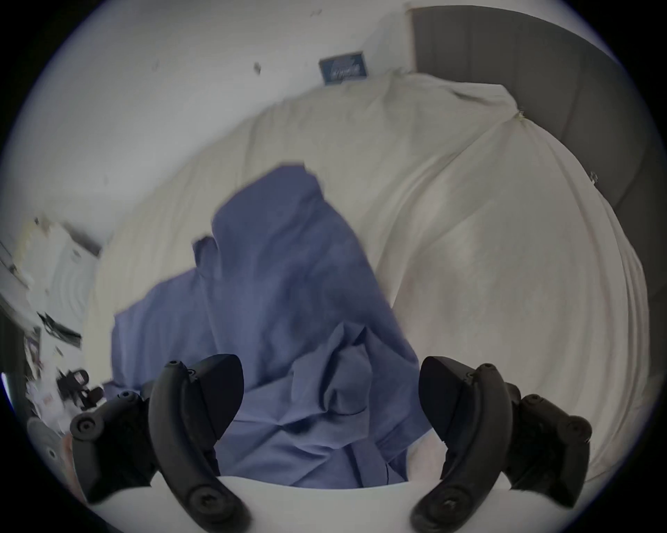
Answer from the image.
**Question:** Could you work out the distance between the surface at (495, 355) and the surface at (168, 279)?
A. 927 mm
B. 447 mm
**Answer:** B

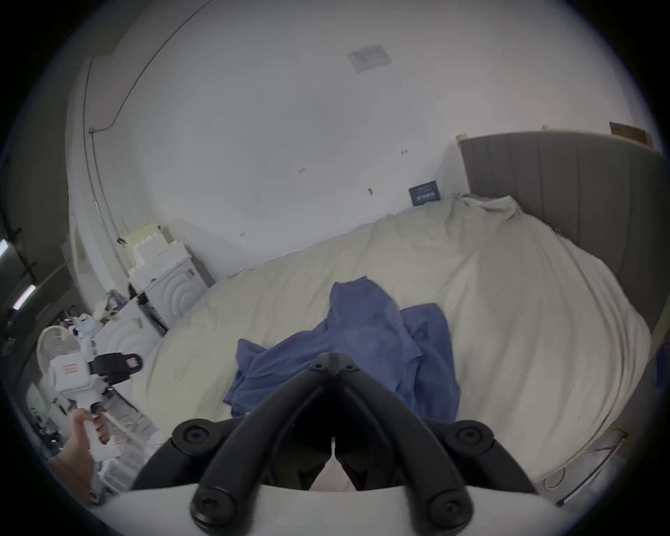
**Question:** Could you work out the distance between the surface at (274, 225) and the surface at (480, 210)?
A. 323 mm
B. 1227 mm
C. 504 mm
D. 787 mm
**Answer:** B

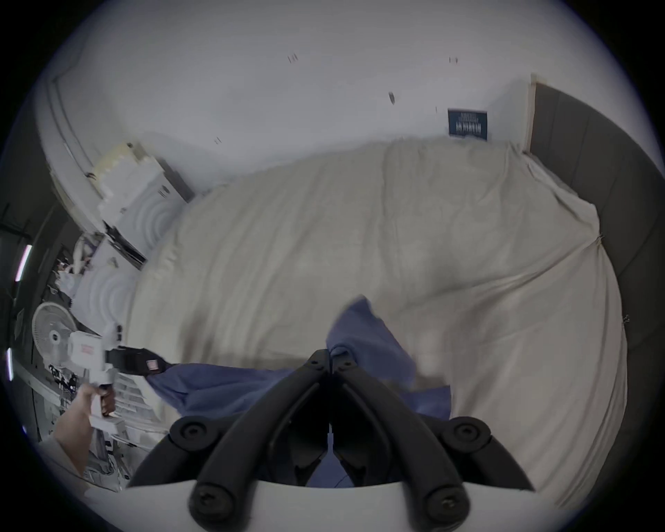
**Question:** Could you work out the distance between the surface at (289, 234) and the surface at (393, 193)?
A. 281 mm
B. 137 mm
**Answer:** A

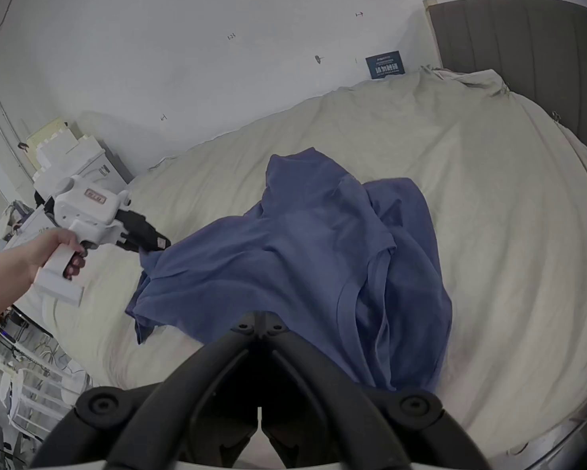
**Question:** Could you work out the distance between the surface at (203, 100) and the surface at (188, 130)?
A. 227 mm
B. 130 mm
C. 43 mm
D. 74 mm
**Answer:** A

